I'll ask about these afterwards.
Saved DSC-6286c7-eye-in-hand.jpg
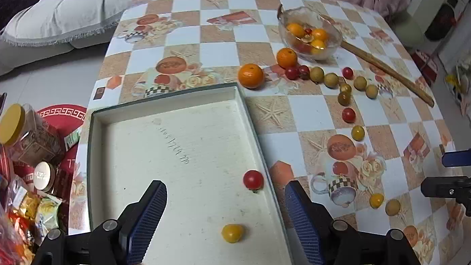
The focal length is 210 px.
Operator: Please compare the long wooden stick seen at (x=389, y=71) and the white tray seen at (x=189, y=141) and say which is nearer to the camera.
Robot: The white tray
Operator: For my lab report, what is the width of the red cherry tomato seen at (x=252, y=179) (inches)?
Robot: 1.1 inches
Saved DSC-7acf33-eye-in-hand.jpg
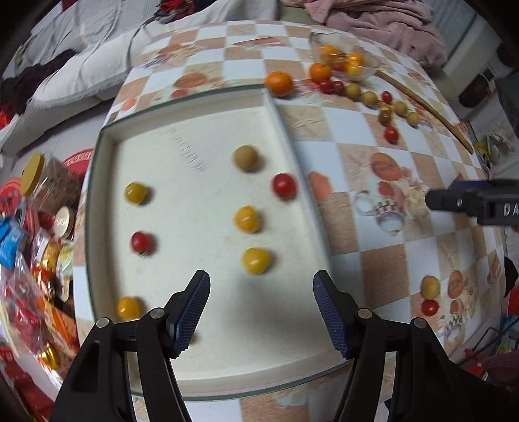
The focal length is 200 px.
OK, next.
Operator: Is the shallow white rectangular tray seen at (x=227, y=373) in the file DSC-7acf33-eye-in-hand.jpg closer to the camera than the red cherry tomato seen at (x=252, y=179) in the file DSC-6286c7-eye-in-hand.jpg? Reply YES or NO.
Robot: YES
